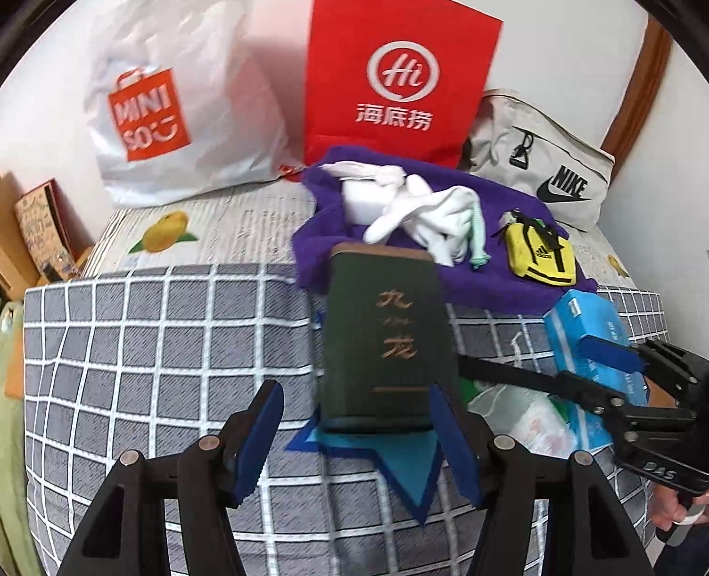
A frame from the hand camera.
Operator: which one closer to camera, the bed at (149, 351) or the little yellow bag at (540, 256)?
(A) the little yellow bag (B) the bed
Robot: (B) the bed
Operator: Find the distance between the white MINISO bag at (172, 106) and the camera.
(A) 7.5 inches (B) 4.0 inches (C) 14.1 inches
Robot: (A) 7.5 inches
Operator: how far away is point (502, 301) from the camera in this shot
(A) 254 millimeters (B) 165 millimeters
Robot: (A) 254 millimeters
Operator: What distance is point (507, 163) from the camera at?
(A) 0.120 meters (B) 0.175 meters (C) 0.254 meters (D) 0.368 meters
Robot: (D) 0.368 meters
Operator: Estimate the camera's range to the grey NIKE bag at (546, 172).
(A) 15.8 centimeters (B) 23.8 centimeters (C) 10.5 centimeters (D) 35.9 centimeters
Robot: (D) 35.9 centimeters
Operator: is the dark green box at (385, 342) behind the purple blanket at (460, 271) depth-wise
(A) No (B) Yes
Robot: (A) No
